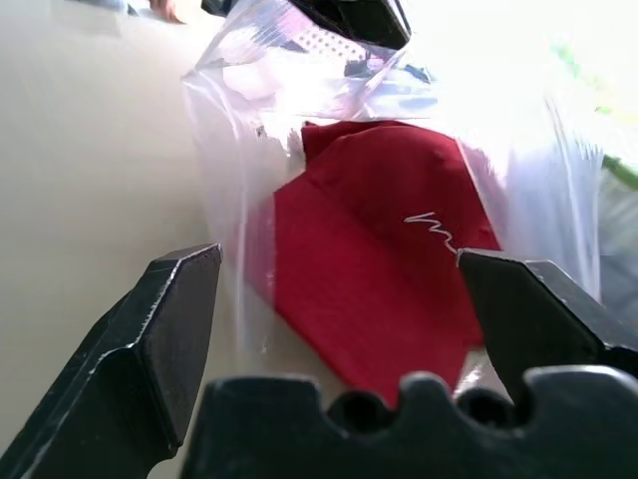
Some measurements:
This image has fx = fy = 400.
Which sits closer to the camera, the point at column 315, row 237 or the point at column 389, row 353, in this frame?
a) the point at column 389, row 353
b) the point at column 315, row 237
a) the point at column 389, row 353

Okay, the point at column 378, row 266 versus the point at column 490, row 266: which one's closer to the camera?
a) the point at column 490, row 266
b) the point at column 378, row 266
a) the point at column 490, row 266

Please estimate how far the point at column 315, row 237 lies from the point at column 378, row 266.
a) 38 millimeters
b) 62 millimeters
a) 38 millimeters

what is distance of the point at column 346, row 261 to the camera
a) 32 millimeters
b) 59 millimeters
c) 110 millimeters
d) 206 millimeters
d) 206 millimeters

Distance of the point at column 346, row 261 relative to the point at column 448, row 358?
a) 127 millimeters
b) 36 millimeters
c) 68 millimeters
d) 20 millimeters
c) 68 millimeters

